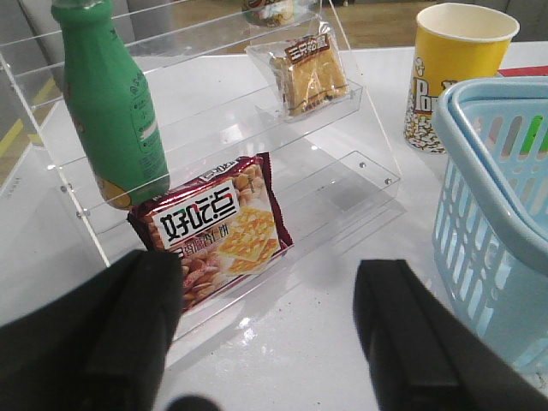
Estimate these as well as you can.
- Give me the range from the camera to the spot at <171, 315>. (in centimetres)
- Estimated at 10.1 cm.
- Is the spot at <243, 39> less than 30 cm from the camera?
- no
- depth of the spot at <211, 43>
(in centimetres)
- Maybe 43.3 cm.
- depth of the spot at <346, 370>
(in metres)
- Depth: 0.379 m.
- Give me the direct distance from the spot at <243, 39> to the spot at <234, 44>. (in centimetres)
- Roughly 1.2 cm.
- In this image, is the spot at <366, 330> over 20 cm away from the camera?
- no
